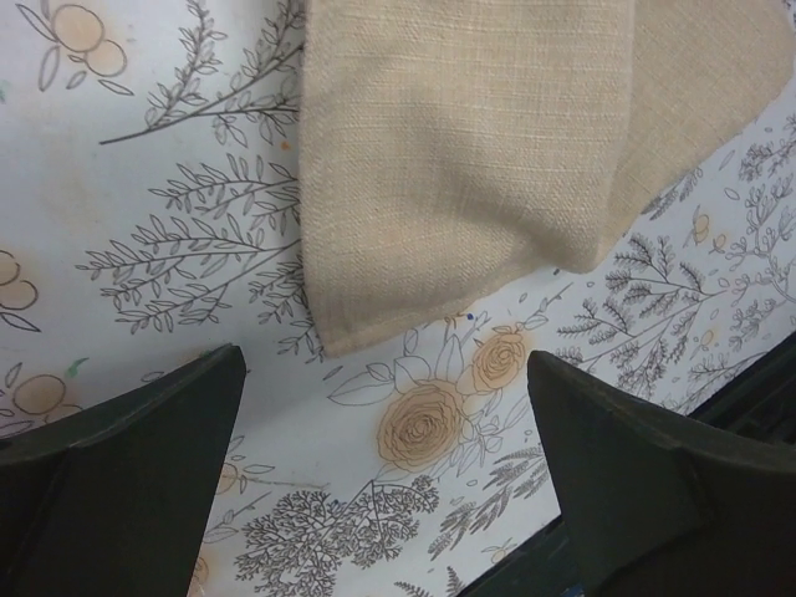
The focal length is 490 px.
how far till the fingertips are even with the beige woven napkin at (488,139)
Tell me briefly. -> Approx. 3.3 cm.
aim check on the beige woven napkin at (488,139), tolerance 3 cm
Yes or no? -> No.
